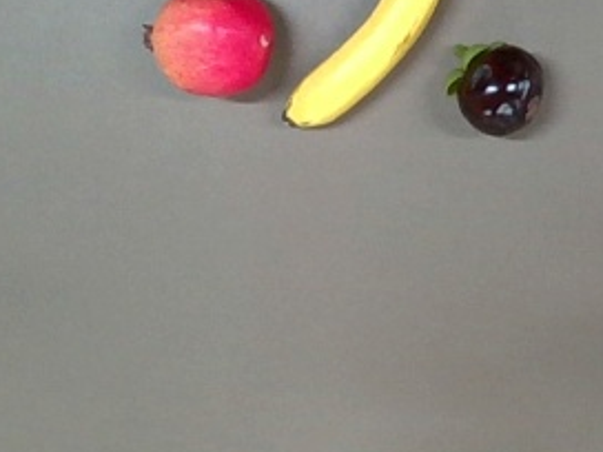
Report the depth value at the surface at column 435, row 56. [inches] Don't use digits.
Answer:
Twenty-four inches
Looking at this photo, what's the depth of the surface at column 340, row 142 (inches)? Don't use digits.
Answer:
Twenty-five inches
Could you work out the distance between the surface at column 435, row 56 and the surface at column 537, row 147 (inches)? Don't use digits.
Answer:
Four inches
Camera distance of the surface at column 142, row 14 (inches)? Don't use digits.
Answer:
Twenty-six inches
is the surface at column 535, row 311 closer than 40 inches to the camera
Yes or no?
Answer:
Yes
